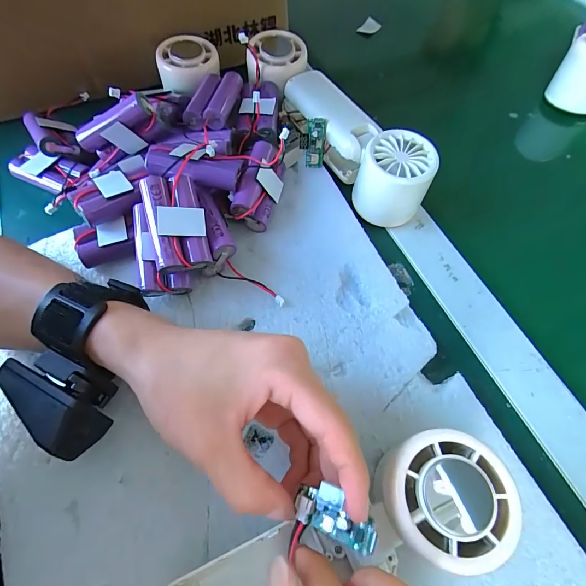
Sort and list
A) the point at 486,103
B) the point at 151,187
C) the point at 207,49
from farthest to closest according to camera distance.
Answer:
1. the point at 486,103
2. the point at 207,49
3. the point at 151,187

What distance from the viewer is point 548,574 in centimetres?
18.7

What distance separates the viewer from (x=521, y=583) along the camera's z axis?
18.6 cm

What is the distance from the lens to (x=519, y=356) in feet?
0.83

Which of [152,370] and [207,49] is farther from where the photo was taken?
[207,49]

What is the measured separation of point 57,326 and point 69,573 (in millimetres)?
129

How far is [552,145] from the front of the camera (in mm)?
416

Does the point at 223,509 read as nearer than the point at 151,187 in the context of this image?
Yes

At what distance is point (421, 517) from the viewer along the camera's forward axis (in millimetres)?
156

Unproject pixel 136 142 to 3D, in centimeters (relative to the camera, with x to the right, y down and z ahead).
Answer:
(-12.6, -12.1, 29.2)

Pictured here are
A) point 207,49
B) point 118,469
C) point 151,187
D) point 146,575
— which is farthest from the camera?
point 207,49

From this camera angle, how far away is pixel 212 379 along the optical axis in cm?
16.2

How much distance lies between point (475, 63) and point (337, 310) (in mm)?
1727

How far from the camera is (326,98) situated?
33.2 centimetres

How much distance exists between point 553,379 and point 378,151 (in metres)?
0.20

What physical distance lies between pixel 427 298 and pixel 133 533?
0.24m

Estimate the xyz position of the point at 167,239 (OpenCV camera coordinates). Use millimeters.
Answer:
(-82, -35, 235)

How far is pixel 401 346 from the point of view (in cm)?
24.4

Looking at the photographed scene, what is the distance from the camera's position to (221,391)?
159 mm

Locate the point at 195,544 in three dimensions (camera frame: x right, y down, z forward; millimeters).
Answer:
(-53, 137, 197)

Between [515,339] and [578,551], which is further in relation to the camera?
[515,339]

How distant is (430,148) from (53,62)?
352 millimetres

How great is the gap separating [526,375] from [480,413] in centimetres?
5.1
